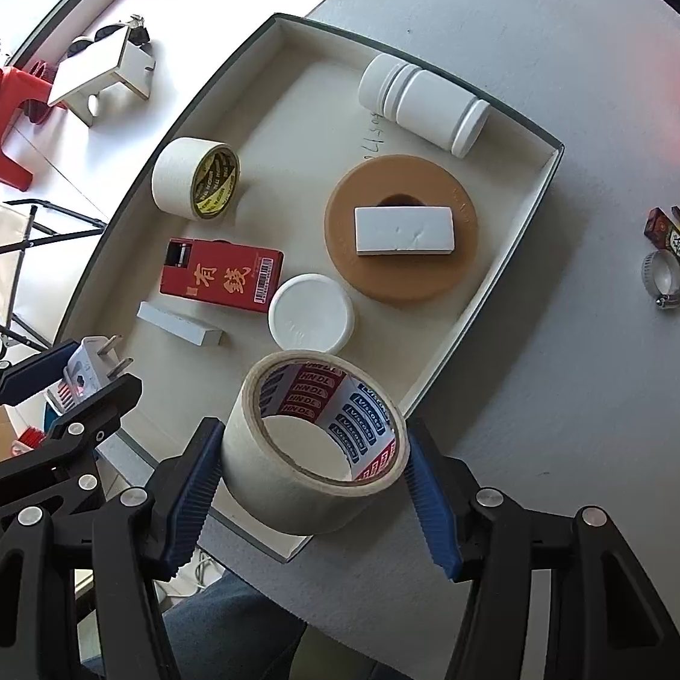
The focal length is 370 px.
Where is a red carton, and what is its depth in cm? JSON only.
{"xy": [216, 272], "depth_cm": 18.7}
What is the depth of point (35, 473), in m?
0.097
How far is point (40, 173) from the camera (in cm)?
90.9
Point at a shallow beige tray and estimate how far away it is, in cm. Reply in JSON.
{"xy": [283, 100], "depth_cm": 20.6}
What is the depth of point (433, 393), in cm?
19.5
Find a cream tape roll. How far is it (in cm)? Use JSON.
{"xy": [300, 405], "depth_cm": 12.9}
